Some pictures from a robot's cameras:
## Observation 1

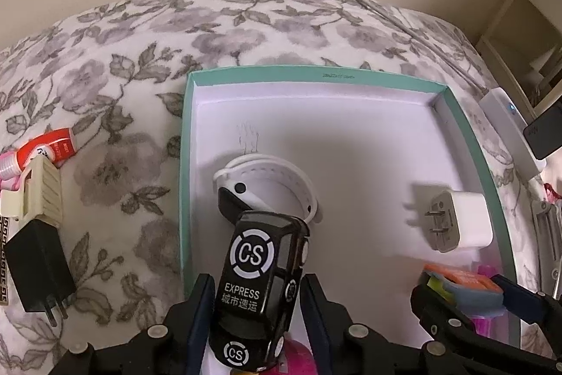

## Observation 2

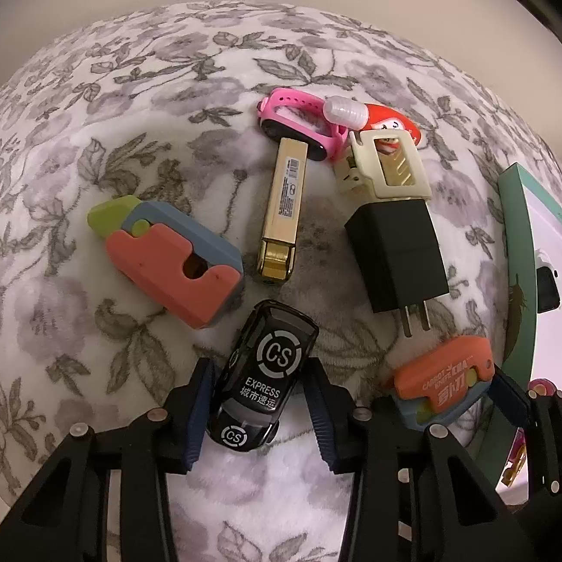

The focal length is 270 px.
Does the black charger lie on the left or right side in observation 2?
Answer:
right
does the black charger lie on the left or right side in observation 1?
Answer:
left
